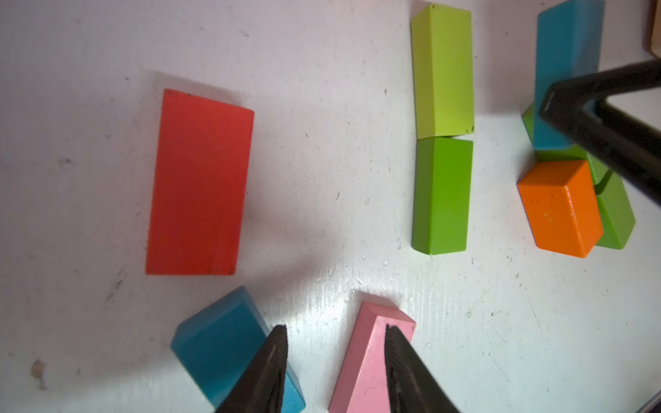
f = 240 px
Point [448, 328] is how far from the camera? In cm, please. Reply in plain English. Point [448, 328] lies at roughly 16.1 centimeters from the camera.
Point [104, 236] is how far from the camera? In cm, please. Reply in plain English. Point [104, 236] lies at roughly 9.0 centimeters from the camera.
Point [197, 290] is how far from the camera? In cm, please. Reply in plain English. Point [197, 290] lies at roughly 10.4 centimeters from the camera.
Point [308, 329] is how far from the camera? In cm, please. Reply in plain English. Point [308, 329] lies at roughly 12.4 centimeters from the camera.
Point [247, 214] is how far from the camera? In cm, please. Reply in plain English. Point [247, 214] lies at roughly 10.8 centimeters from the camera.
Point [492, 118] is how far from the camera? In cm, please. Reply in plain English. Point [492, 118] lies at roughly 15.8 centimeters from the camera.
